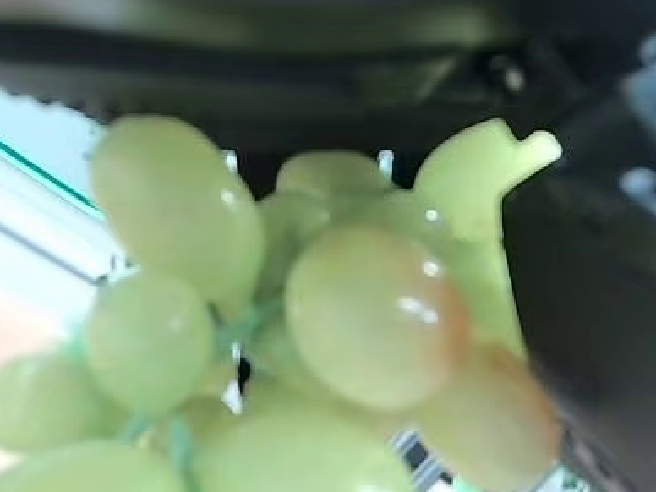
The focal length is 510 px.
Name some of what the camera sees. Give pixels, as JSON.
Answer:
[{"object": "grapes", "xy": [244, 448]}]

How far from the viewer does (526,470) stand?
0.288ft

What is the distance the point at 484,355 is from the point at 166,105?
0.062 meters

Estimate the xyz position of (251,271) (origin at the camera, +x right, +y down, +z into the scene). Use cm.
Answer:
(-1.1, 0.4, 7.4)

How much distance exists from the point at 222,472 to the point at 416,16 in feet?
0.188

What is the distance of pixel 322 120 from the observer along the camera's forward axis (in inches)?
2.93

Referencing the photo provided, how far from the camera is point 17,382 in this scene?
69 mm

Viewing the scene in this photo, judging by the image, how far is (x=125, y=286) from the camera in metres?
0.070

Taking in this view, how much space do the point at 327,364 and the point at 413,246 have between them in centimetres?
2.2

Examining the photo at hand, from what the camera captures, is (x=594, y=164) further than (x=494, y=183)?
No

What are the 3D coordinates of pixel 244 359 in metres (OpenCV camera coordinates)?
(-0.014, 0.019, 0.084)

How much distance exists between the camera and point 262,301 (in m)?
0.075

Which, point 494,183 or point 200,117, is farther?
point 494,183

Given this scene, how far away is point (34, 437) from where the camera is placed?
0.220ft

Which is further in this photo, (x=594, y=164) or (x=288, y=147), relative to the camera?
(x=288, y=147)

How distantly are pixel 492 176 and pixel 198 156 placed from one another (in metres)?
0.052

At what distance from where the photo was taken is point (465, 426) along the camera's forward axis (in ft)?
0.278

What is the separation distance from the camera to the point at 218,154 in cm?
7.3
